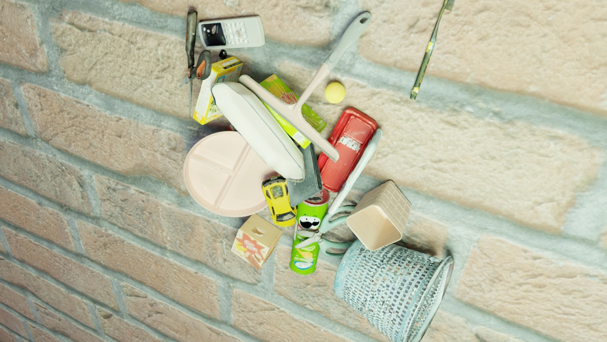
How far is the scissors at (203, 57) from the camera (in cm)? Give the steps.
Opposite edges: (193, 9), (190, 117)
Real size parallel to the image plane ≈ 22.7 cm
Apparent size = √((193 − 190)² + (117 − 9)²) = 108 px
Focal length ≈ 440 px
Depth = focal length × real size / apparent size = 440 × 22.7 / 108 = 92.5 cm
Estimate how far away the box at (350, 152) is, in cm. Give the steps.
Opposite edges: (364, 113), (323, 187)
Real size parallel to the image plane ≈ 17.1 cm
Apparent size = √((364 − 323)² + (187 − 113)²) = 85 px
Depth = focal length × real size / apparent size = 440 × 17.1 / 85 = 88.5 cm
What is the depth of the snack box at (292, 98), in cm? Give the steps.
Opposite edges: (264, 79), (319, 132)
Real size parallel to the image plane ≈ 15.4 cm
Apparent size = √((319 − 264)² + (132 − 79)²) = 76 px
Depth = focal length × real size / apparent size = 440 × 15.4 / 76 = 89.2 cm
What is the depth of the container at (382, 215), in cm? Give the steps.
Opposite edges: (356, 237), (406, 197)
Real size parallel to the image plane ≈ 13.0 cm
Apparent size = √((406 − 356)² + (237 − 197)²) = 64 px
Depth = focal length × real size / apparent size = 440 × 13.0 / 64 = 89.4 cm
